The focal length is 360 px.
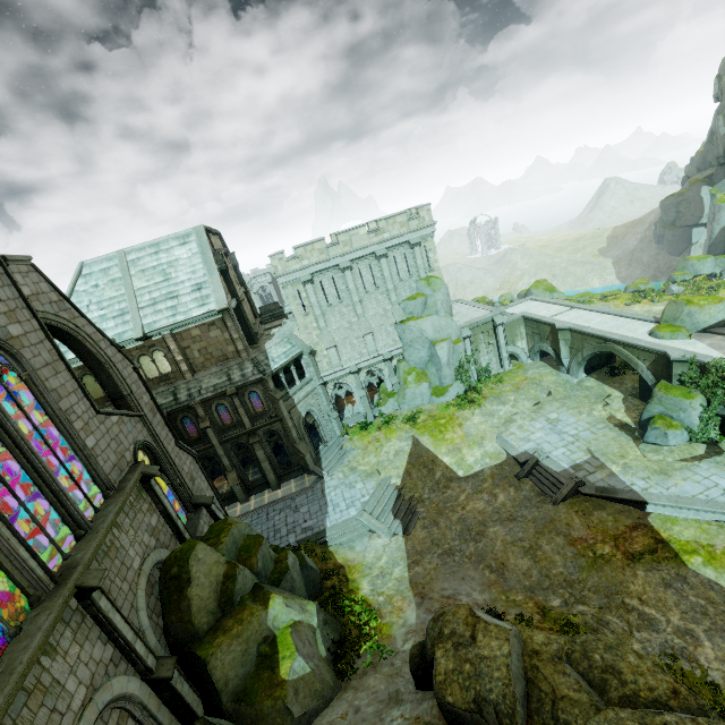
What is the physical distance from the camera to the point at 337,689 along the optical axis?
43.4 ft

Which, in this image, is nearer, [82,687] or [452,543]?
[82,687]

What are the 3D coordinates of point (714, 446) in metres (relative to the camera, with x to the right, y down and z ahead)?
(20.29, 4.87, 20.91)

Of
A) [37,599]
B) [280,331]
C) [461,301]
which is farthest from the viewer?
[461,301]

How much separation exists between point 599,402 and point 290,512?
24.6 meters

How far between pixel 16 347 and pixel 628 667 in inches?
797

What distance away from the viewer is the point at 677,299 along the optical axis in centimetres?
2428

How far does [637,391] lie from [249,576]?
1142 inches

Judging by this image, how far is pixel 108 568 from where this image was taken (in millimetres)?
12133

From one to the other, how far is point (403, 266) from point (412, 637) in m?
25.4

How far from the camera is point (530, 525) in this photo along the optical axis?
20891 mm

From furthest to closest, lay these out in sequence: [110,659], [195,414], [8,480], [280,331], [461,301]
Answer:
[461,301], [280,331], [195,414], [8,480], [110,659]

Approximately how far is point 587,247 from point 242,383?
273ft

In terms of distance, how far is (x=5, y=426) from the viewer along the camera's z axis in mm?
10578

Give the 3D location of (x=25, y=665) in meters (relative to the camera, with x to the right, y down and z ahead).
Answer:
(-7.68, 6.91, 8.27)

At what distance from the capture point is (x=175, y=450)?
66.9ft

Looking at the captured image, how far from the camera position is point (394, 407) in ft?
110

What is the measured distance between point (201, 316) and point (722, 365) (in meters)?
31.5

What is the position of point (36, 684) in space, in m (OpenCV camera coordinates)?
(-7.73, 7.65, 8.61)

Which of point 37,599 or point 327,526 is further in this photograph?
point 327,526

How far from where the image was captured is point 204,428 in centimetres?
2645

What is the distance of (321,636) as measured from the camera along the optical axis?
14906 mm

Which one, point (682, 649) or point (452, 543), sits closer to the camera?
point (682, 649)
